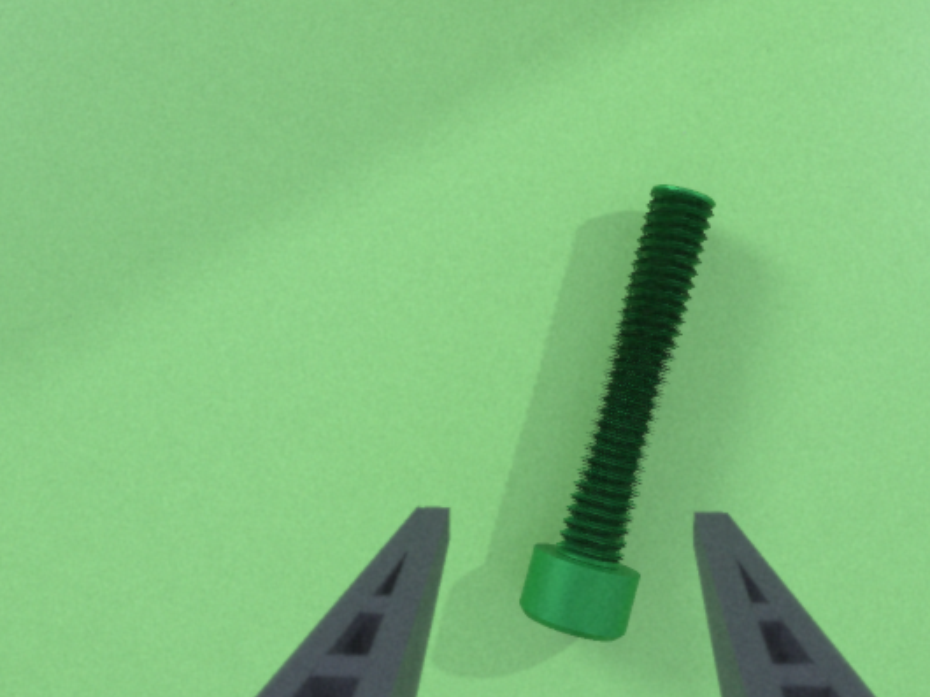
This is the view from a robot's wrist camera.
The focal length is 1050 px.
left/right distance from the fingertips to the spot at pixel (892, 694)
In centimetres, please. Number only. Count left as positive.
-7.8

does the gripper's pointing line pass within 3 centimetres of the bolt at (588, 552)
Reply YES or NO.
NO.

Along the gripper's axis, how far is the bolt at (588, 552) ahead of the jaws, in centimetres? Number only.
8.2

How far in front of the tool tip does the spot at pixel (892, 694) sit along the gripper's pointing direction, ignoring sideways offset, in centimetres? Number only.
9.6

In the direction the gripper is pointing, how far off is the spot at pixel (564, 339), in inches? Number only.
4.5

